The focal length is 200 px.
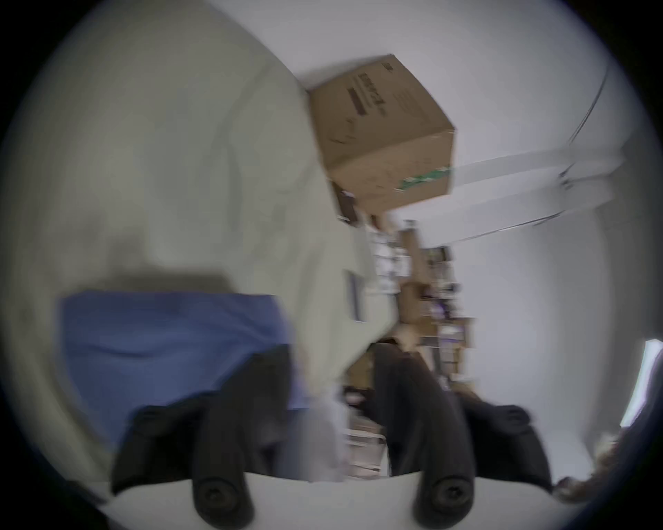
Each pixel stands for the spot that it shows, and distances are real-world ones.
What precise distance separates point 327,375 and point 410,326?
1234 mm

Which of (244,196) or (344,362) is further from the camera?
(344,362)

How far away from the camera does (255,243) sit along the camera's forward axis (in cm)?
31.2

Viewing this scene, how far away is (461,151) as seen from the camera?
52.47 inches

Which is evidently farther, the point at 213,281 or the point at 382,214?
the point at 382,214

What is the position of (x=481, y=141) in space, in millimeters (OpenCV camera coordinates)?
(1313, -1093, 1154)

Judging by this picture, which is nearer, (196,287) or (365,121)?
(196,287)

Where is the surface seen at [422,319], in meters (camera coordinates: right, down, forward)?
(0.724, 0.426, 1.424)

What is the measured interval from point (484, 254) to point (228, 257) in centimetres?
314.3

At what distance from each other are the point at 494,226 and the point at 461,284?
38.34 inches

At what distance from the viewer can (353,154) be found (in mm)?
633

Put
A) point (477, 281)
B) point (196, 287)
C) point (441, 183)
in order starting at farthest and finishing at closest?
point (477, 281)
point (441, 183)
point (196, 287)

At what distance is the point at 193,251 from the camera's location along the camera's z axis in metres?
0.206

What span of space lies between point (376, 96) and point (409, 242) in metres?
1.188

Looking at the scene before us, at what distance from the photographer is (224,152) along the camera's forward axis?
0.276 meters

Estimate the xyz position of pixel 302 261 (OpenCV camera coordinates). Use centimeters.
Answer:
(-6.3, -1.0, 42.3)

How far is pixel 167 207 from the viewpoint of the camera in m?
0.178

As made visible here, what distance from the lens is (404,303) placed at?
1393 mm

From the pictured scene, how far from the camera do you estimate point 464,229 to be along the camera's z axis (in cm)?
227.4

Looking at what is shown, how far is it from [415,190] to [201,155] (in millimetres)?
882

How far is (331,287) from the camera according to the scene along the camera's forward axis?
1.669 ft

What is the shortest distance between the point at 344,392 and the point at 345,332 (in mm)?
221

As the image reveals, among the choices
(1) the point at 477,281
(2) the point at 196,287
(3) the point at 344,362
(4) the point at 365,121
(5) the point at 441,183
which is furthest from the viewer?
(1) the point at 477,281
